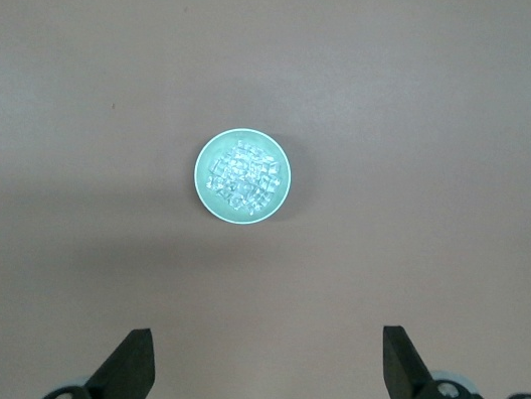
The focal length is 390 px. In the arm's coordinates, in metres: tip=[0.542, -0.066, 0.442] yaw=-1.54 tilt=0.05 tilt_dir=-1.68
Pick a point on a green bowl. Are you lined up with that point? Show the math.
Green bowl: at (223, 142)
Spot straight below the gripper: (268, 197)
Error right in the image ≈ -0.065 m
Error up in the image ≈ 0.081 m
Image right, in the arm's axes = (cos(yaw), sin(yaw)) = (cos(-1.54), sin(-1.54)) = (0.031, -1.000)
Image up, in the arm's axes = (-sin(yaw), cos(yaw)) = (1.000, 0.031)
Move = error right * image right + error up * image up = -0.065 * (0.031, -1.000) + 0.081 * (1.000, 0.031) = (0.079, 0.068) m
Target = tip + move = (0.542, -0.066) + (0.079, 0.068) = (0.621, 0.002) m
Length of the move = sqrt(0.079^2 + 0.068^2) = 0.104 m
Lined up (within 0.02 m)? 0.104 >= 0.02, so no
